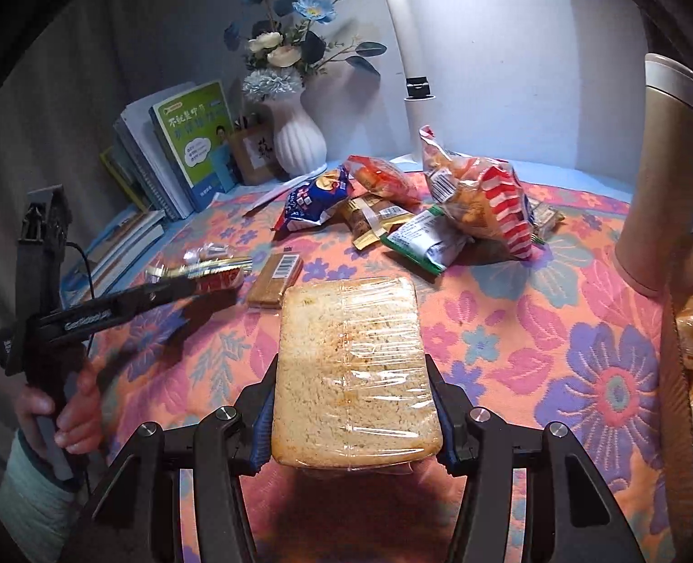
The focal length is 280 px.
[request] Okay, how far behind pixel <119, 335> does pixel <166, 167> sit, in cm? Return JSON.
[reply] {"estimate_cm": 20.5}
[request] How far is pixel <374, 474> from me, looking through this camera, in cm? Return JSON.
[reply] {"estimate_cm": 12.1}
[request] Which is further into the scene, pixel <264, 407> or pixel <207, 322>? Return JSON.
[reply] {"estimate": "pixel <207, 322>"}
[request] How do pixel <182, 97> and pixel <546, 394> compare, which is closer to the camera? Return JSON.
[reply] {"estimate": "pixel <546, 394>"}
[request] What's the as-the-crow-flies distance from pixel <207, 322> to pixel <166, 167>, in cm? Return JSON.
[reply] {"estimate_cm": 43.7}
